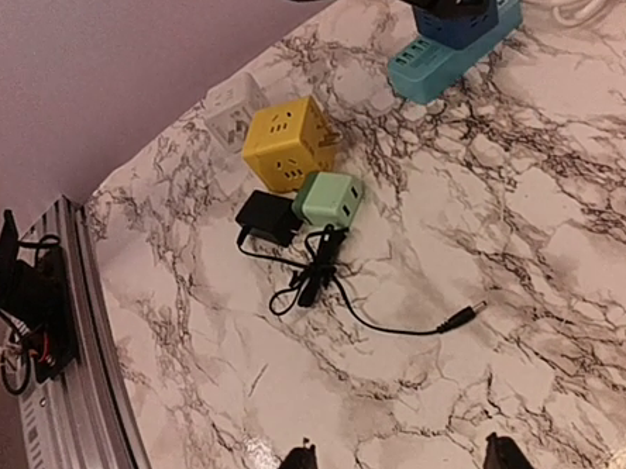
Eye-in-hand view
Q1. For an observer opposite the camera and looking at it, does the teal power strip appear to the left of the yellow cube socket at 291,141?
A1. yes

Q2. Sweeping your gaze from the left side of the picture, which of the teal power strip or the yellow cube socket at 291,141 would you notice earlier?
A2. the yellow cube socket

Q3. Treating the image as a 2D array with row 0 at the bottom, is the blue cube socket at 457,34 in a lower-numbered row than the small green cube socket at 329,200?
A3. no

